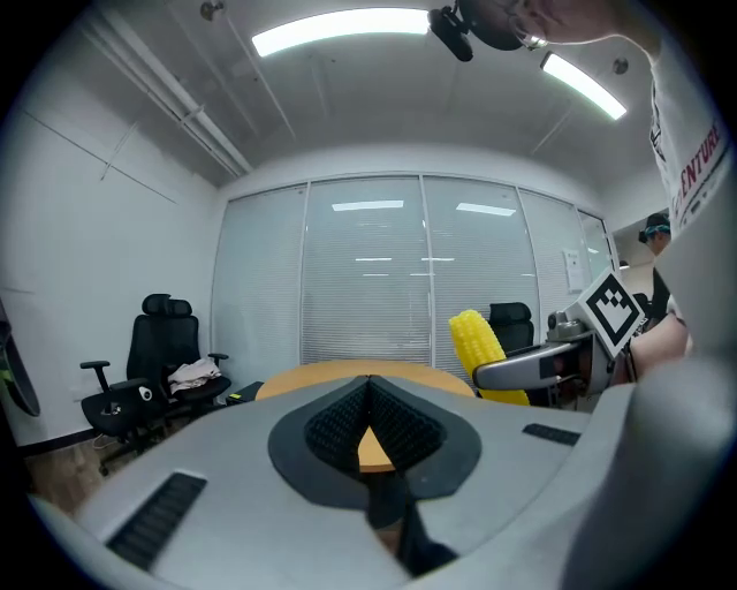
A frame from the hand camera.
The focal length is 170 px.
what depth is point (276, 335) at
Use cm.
~142.4cm
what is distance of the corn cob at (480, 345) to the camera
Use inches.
~6.6in
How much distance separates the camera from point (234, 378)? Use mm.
~1425mm
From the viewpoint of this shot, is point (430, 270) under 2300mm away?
Yes
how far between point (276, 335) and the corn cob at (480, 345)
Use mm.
~1599mm
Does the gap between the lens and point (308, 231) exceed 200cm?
No
